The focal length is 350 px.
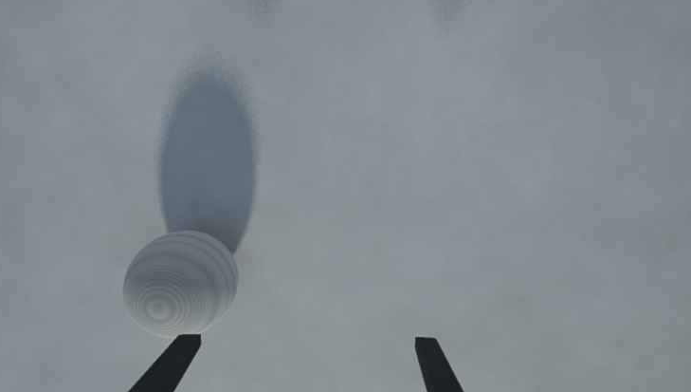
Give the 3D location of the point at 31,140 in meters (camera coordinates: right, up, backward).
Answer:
(-0.137, 0.024, -0.155)

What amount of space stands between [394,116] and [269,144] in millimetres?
57

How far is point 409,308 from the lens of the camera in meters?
0.176

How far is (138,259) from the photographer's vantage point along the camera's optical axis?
0.438 ft

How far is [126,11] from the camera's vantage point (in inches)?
5.69

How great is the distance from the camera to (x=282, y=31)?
147 mm

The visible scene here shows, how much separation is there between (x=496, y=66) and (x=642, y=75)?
0.218ft

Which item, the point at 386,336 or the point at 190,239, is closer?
the point at 190,239

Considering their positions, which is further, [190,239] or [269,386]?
[269,386]

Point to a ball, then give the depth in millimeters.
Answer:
[180,284], 128 millimeters

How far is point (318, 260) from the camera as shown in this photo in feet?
0.556

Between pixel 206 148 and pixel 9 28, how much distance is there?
9.1cm

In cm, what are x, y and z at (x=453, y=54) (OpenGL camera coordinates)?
(4.7, 6.1, -15.0)

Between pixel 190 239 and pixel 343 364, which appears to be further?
pixel 343 364

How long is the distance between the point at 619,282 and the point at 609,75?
0.331ft

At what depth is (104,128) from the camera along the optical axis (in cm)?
15.5

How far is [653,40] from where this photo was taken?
0.150 metres

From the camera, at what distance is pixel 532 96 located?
0.507 feet
